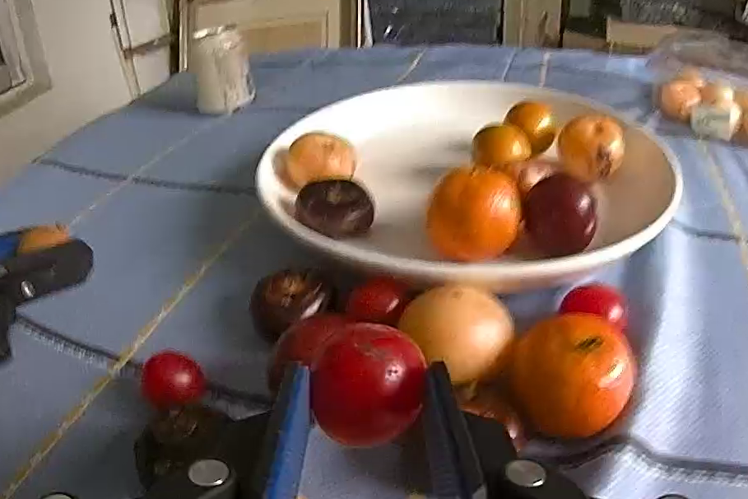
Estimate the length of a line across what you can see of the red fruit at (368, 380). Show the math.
Actual size ≈ 3.2 cm
Edges: (368, 323), (368, 445)
Size in pixels = 445 - 323 = 122 px
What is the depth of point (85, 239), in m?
0.335
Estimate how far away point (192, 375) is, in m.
0.197
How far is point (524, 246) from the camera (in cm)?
24.8
